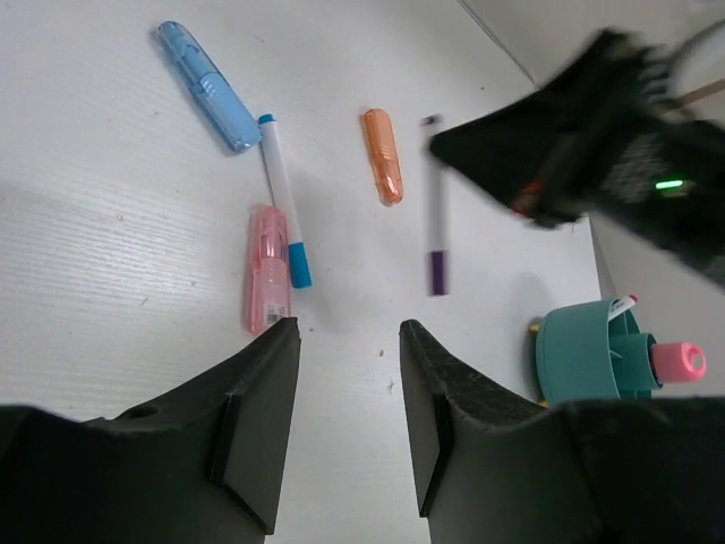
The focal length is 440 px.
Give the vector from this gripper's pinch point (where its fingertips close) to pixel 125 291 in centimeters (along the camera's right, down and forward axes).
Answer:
(-11.7, -0.9, 7.5)

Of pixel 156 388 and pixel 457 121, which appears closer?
pixel 156 388

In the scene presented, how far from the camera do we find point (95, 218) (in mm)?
221

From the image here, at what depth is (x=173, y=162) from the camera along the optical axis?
10.08 inches

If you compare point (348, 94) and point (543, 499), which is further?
point (348, 94)

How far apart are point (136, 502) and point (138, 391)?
19.2 cm

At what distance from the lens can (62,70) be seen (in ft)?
0.731

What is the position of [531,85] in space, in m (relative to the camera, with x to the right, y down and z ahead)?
(0.279, -0.323, 0.737)

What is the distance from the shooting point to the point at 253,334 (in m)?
0.271

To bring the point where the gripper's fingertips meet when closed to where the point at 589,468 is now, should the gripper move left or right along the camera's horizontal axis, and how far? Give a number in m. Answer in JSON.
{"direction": "right", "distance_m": 0.022}

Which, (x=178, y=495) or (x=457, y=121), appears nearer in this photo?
(x=178, y=495)

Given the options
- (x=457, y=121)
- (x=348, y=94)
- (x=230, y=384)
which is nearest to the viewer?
(x=230, y=384)

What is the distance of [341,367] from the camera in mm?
317

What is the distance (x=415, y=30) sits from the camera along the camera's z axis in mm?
489

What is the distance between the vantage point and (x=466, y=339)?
440 mm

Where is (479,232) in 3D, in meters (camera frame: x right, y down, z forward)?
(0.129, -0.052, 0.503)

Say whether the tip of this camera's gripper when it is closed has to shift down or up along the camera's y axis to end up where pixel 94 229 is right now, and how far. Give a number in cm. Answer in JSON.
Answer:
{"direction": "up", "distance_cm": 4.1}

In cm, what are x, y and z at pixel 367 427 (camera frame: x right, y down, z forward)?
(0.1, 10.9, 32.4)

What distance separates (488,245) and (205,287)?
1.153 ft

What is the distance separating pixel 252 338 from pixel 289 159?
0.437 feet

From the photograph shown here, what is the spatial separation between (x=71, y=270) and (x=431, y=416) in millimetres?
202

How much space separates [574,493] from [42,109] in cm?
26.8

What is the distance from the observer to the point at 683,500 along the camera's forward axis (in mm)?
30

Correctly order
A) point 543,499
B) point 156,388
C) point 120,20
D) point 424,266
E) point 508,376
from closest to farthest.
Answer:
point 543,499 < point 156,388 < point 120,20 < point 424,266 < point 508,376

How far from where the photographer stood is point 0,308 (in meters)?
0.188

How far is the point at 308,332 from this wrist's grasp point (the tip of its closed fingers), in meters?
0.157

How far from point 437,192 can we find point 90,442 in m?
0.438
